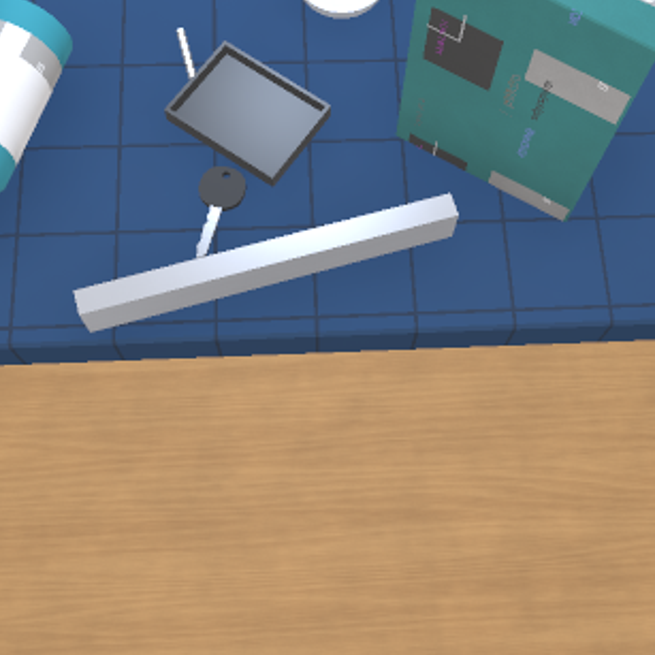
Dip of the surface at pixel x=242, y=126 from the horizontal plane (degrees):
0 degrees
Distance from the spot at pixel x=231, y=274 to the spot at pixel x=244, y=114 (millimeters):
102 mm
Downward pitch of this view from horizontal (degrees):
71 degrees
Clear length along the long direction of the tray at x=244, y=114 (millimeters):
64 mm
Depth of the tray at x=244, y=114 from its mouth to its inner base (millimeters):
8 mm
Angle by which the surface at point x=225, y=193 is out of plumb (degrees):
89 degrees
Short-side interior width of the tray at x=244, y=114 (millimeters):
48 mm
